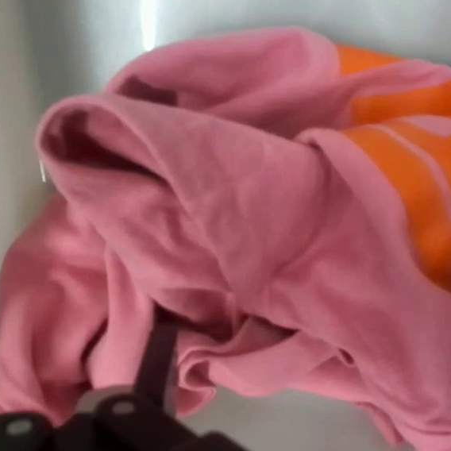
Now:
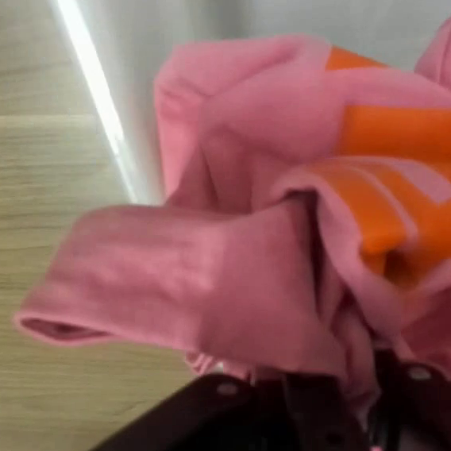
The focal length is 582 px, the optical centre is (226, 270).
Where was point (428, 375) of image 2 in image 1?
on the gripper
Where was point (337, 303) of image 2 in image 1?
moved
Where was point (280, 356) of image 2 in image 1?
moved
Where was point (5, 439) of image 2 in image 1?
out of view
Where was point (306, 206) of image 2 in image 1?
moved
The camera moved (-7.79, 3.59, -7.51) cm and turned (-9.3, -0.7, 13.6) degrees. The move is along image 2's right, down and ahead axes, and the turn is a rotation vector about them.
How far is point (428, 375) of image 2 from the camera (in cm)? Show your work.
Same point in image 1: it moves with the camera, so can't triangulate
Depth: about 12.7 cm
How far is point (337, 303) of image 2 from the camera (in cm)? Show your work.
Same point in image 1: it moved, so can't triangulate
Depth: about 13.5 cm
